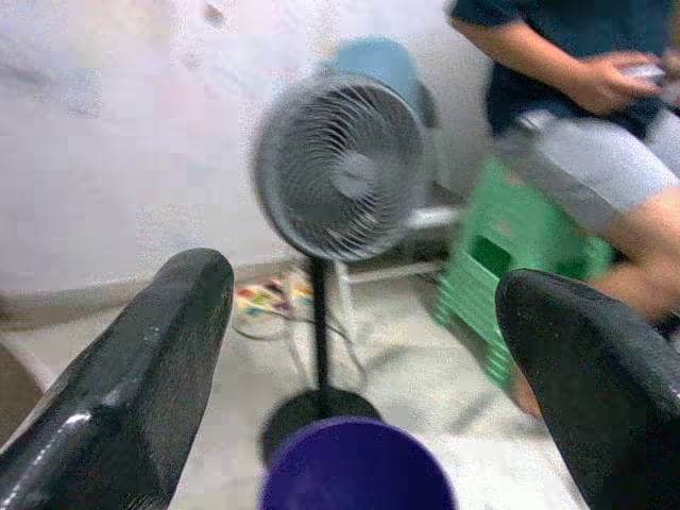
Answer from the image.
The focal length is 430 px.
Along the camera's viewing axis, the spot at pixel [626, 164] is 31.6 inches out.
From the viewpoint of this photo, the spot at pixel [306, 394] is 40.7 inches away.
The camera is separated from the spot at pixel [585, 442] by 2.8 inches.
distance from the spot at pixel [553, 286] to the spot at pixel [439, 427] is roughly 40.3 inches
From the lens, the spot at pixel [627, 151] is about 32.1 inches away.
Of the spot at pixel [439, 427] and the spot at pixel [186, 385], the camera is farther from the spot at pixel [439, 427].
